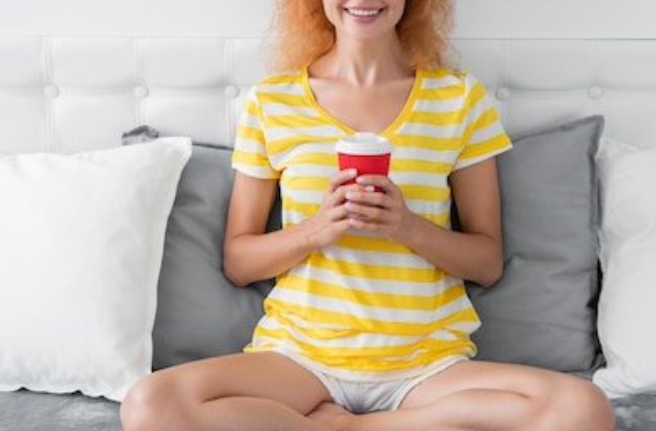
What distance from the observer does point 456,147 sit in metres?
1.88

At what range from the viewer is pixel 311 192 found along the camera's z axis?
6.10 feet

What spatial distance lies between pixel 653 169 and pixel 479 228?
376mm

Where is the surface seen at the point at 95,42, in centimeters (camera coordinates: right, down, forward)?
(-48, -36, 212)

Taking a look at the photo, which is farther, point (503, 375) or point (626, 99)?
point (626, 99)

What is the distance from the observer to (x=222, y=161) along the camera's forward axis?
6.70 ft

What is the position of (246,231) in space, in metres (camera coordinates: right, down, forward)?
(-0.16, 0.03, 1.95)

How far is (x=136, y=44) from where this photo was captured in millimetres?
2119

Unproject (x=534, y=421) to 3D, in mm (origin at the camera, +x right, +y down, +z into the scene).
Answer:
(319, 317, 1564)

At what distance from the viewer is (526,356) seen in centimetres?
195

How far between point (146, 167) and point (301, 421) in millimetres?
625

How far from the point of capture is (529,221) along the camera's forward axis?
6.47 feet

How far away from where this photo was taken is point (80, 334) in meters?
1.83

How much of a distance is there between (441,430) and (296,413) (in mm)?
230

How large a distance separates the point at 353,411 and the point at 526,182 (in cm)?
56

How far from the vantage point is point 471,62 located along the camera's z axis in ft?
6.84

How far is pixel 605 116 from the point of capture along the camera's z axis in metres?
2.11

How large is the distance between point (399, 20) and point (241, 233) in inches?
20.5

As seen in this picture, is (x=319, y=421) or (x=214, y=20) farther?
(x=214, y=20)

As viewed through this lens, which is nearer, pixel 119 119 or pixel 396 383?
pixel 396 383

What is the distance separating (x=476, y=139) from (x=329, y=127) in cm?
28
